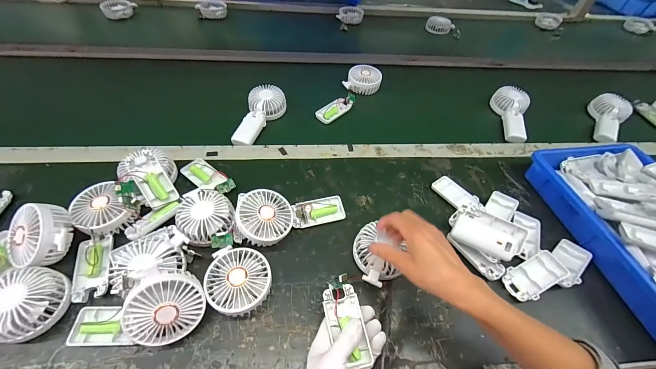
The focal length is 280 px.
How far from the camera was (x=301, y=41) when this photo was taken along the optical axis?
1167mm

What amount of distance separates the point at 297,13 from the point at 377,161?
0.835 m

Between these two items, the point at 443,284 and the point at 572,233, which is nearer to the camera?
the point at 443,284

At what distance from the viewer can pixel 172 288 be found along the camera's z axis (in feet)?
1.105

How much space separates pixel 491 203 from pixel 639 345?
27.5 cm

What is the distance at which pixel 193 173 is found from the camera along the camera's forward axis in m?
0.529

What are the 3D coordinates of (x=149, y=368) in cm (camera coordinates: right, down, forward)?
(-22.2, 22.9, 34.8)

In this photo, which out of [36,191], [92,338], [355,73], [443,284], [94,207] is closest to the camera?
[443,284]

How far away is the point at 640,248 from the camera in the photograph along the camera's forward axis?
426mm

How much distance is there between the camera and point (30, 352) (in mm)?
354

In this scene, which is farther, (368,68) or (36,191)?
(368,68)

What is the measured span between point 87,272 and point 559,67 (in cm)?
133.6

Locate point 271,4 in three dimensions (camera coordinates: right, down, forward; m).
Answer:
(-0.225, -0.719, 1.117)

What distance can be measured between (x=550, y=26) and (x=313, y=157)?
136.1cm

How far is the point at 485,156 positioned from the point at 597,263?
0.275 meters

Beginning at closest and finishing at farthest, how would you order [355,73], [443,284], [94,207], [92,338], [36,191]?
[443,284] < [92,338] < [94,207] < [36,191] < [355,73]

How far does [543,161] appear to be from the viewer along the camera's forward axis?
21.85 inches

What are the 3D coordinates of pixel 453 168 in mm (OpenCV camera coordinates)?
(272, -35, 609)

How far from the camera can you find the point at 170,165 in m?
0.515

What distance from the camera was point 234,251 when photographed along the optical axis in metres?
0.404

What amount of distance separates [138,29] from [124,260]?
3.661ft

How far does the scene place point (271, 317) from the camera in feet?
1.289

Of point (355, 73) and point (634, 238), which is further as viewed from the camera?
point (355, 73)
